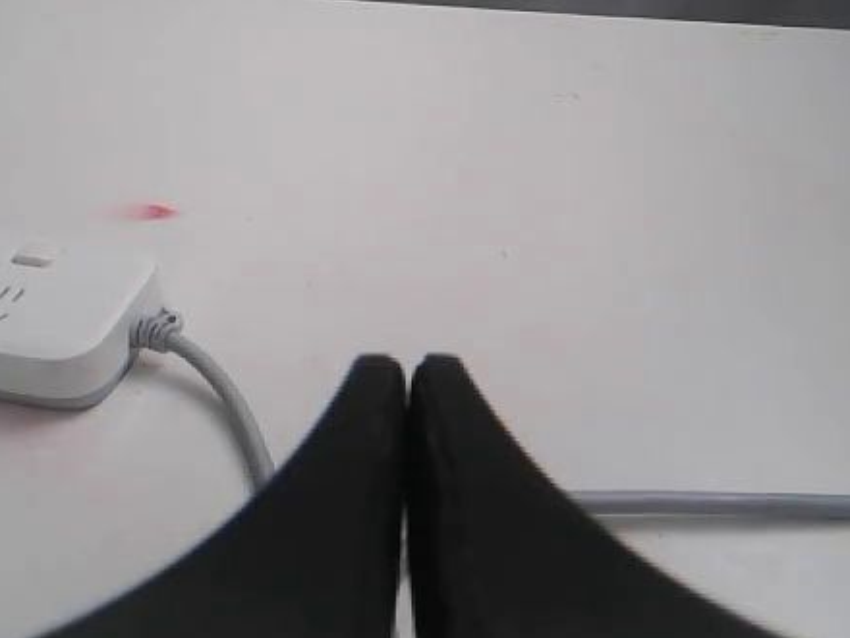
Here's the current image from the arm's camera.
the power strip horizontal offset from tool tip	14cm to the left
gripper approach offset of the power strip	22cm
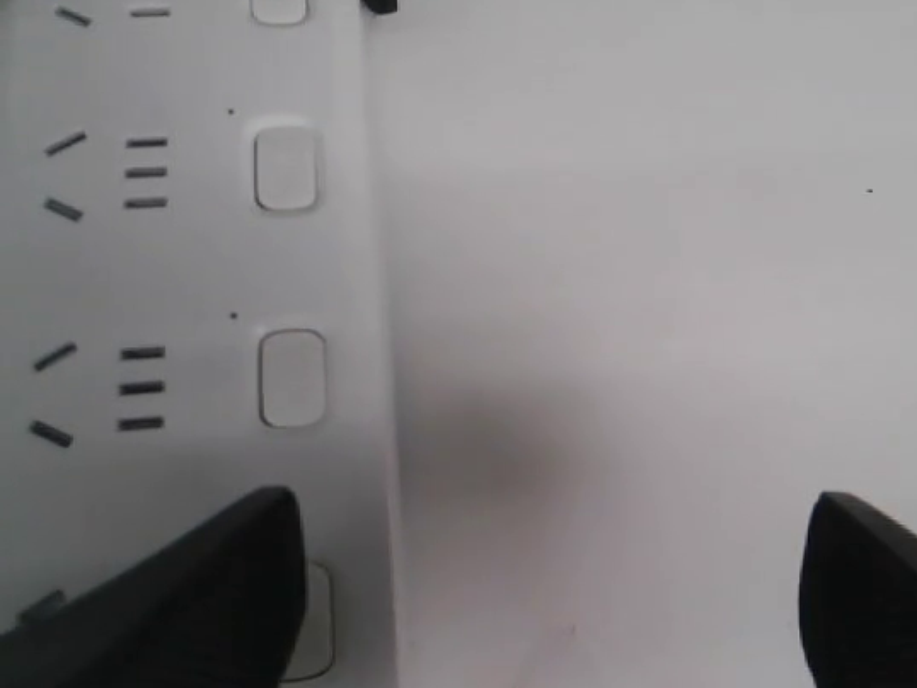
the strip at (65,349) horizontal offset from tool tip	8cm to the left
gripper approach offset of the strip at (65,349)	4cm
